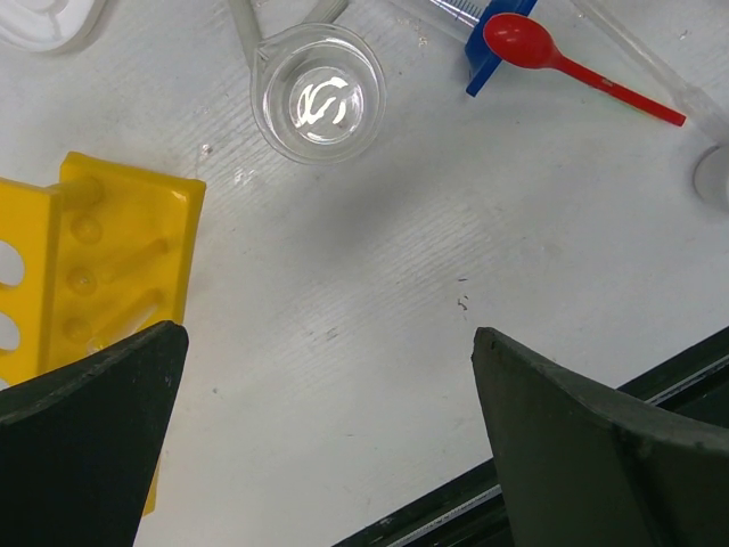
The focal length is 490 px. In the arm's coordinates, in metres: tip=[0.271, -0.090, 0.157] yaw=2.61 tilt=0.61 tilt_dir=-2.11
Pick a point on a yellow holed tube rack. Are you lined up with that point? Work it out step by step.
Yellow holed tube rack: pixel (99, 230)
Spot straight below the gripper: (336, 240)
Gap right in the picture ~ -0.133 m
Gap up in the picture ~ 0.008 m
Picture right, in the arm's axes = (cos(yaw), sin(yaw)) = (cos(2.61), sin(2.61)) = (-0.862, 0.507)
Picture up, in the arm's axes = (-sin(yaw), cos(yaw)) = (-0.507, -0.862)
Move = gap right * picture right + gap up * picture up = -0.133 * (-0.862, 0.507) + 0.008 * (-0.507, -0.862) = (0.111, -0.074) m
New position = tip + move = (0.271, -0.090) + (0.111, -0.074) = (0.382, -0.164) m
Distance to move = sqrt(0.111**2 + (-0.074)**2) = 0.133 m
Lined up (within 0.02 m)? 0.133 >= 0.02, so no
